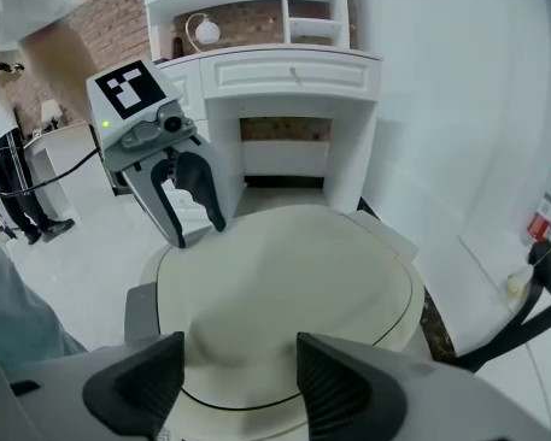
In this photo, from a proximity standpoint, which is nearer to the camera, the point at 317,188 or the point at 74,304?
the point at 74,304

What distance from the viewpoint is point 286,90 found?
591 millimetres

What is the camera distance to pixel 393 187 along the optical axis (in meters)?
0.79

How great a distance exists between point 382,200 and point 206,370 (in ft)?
3.27

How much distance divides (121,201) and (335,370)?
196.0 centimetres

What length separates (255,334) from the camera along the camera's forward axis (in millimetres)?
100

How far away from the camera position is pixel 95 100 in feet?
0.33

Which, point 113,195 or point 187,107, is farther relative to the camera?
point 113,195

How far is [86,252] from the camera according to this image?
0.78 metres

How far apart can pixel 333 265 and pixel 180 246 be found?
141 mm

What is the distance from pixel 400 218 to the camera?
729 millimetres

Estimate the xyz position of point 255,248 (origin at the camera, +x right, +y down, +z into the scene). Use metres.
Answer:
(-0.017, 0.024, 0.153)

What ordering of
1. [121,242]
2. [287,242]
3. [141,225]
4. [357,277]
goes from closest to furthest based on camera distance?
1. [357,277]
2. [287,242]
3. [121,242]
4. [141,225]

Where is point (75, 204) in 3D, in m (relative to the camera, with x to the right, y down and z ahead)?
(-1.636, -0.207, 0.984)

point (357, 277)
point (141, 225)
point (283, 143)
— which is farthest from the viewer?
point (283, 143)

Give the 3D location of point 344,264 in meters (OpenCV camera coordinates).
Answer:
(0.055, 0.033, 0.141)

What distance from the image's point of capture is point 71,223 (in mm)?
995

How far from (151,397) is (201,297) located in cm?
8.7

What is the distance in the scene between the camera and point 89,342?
38.2 cm

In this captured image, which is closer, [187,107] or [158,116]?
[158,116]

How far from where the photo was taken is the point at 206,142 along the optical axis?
199 millimetres

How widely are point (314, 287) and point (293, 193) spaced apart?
128.6cm

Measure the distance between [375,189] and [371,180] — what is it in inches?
2.77
